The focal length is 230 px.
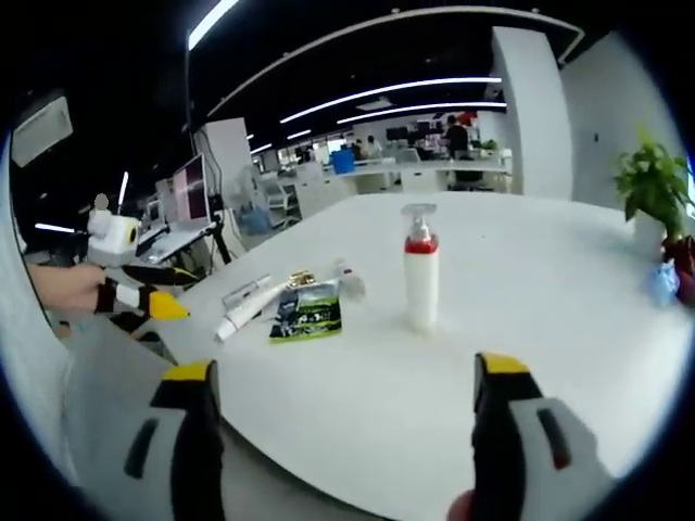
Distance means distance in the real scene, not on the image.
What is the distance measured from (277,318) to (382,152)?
5669 mm

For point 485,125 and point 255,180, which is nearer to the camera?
point 255,180

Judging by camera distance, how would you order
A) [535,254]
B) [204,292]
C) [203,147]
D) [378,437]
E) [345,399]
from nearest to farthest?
[378,437], [345,399], [535,254], [204,292], [203,147]

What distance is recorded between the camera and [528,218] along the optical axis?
1.833ft

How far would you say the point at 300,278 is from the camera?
1.613 ft

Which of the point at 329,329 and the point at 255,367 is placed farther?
the point at 329,329

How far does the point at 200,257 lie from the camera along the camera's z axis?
6.704 ft

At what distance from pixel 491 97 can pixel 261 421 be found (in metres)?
6.620

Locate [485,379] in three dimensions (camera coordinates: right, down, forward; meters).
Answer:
(0.057, 0.048, 0.069)

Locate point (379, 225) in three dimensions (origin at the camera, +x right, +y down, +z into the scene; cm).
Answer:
(11.0, -10.9, 72.1)

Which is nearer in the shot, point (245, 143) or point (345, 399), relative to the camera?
point (345, 399)

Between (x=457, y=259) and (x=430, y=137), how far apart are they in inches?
193.10

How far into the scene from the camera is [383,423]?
0.181m

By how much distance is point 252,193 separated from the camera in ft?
12.298

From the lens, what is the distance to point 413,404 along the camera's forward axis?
19.5 centimetres

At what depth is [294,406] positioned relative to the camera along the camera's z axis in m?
0.216

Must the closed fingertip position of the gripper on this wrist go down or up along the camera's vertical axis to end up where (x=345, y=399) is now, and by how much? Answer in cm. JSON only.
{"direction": "down", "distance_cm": 10.0}

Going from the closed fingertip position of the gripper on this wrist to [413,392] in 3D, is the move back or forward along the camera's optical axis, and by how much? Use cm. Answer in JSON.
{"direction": "forward", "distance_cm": 8.0}

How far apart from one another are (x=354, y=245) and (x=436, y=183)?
78.45 inches

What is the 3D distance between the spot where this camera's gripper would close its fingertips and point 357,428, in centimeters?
12.6

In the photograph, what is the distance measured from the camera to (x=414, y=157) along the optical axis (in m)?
3.212

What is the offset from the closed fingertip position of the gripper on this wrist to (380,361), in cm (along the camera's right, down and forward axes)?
(3.2, 7.2, 13.0)

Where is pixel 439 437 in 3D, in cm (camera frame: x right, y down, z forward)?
(8.8, 16.9, 15.1)

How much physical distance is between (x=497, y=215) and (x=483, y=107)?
19.265 ft

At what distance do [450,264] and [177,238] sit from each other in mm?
836

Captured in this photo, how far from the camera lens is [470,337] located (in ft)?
0.837

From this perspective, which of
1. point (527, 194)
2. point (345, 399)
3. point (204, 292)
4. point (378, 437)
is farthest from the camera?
point (527, 194)
